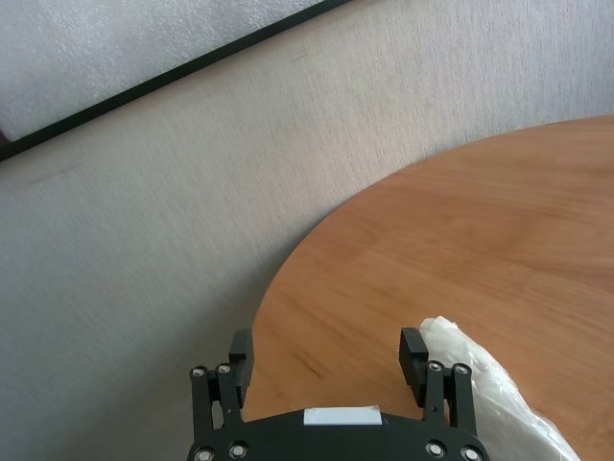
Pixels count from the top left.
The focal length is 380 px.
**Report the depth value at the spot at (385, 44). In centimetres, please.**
~49.0 centimetres

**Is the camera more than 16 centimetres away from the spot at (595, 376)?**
Yes

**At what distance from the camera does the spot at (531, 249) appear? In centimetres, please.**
~34.0 centimetres

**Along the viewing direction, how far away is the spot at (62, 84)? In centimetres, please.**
~37.1 centimetres

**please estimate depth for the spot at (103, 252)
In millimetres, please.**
~463 millimetres

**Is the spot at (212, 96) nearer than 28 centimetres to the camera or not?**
No

